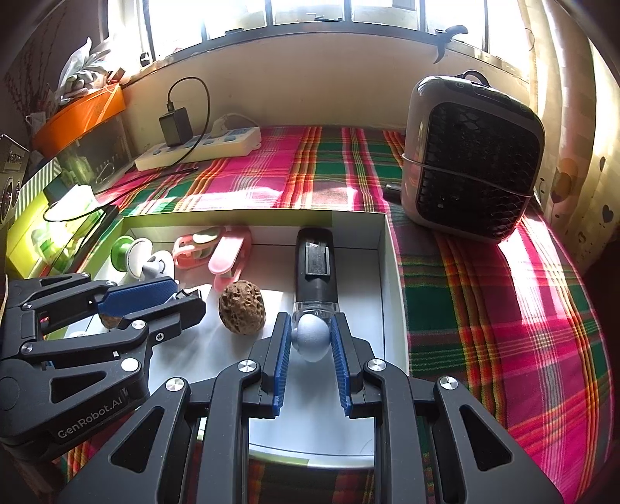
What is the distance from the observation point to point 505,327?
0.123m

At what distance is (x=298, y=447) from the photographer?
92mm

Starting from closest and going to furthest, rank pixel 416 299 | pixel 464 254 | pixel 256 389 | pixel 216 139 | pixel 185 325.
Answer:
pixel 256 389 → pixel 185 325 → pixel 416 299 → pixel 464 254 → pixel 216 139

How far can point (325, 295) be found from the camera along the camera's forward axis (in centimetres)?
13.0

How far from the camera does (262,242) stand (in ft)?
0.590

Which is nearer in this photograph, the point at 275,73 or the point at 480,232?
the point at 480,232

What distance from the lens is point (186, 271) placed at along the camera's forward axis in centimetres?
17.4

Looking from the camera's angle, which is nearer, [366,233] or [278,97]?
[366,233]

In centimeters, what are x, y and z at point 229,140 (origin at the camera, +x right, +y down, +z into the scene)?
(-11.9, -18.1, 31.6)

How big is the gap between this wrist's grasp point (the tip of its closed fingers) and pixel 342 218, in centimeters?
7.4

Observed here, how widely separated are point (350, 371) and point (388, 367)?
1.4 cm

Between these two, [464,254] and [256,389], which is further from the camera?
[464,254]

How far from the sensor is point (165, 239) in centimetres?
19.4

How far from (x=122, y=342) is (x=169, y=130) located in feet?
1.297

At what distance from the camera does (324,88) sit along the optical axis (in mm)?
352

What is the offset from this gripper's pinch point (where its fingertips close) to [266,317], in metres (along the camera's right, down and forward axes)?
(-0.027, 0.000, 0.015)

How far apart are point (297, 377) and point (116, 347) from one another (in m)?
0.092

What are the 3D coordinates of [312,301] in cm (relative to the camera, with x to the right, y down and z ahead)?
(0.2, 2.3, 12.8)

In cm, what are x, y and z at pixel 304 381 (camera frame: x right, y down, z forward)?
(-0.2, 6.6, 11.7)

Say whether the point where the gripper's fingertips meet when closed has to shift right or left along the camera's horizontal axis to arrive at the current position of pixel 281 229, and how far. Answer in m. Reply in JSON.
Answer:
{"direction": "left", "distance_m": 0.020}

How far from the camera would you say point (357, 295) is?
15.1 centimetres

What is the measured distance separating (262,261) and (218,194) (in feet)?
0.419

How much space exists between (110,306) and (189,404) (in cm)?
8.6

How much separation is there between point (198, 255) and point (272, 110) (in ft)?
1.188

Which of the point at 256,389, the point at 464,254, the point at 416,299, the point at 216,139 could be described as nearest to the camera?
the point at 256,389

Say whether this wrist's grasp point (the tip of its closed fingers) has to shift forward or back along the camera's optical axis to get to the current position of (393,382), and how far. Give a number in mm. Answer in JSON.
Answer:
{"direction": "back", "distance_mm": 61}

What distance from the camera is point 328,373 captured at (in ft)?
0.390
